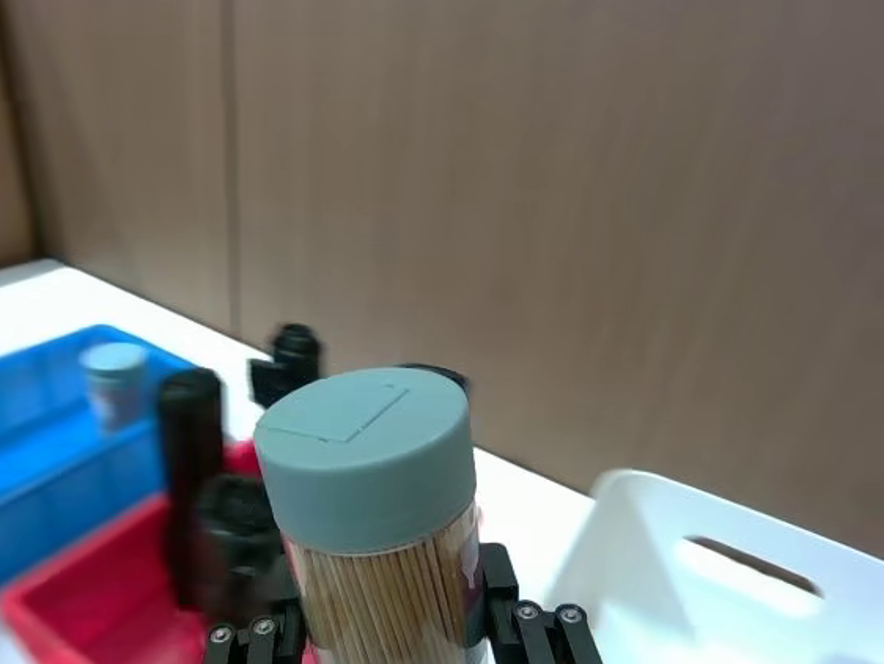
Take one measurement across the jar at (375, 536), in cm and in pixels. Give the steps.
Physical span ~ 4.0 cm
Endpoints: (283, 542), (475, 530)
Span in pixels = sqrt((475 - 283)**2 + (542 - 530)**2) = 192 px
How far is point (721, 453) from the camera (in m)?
0.47
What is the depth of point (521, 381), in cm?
55.0
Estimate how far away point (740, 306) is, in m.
0.43
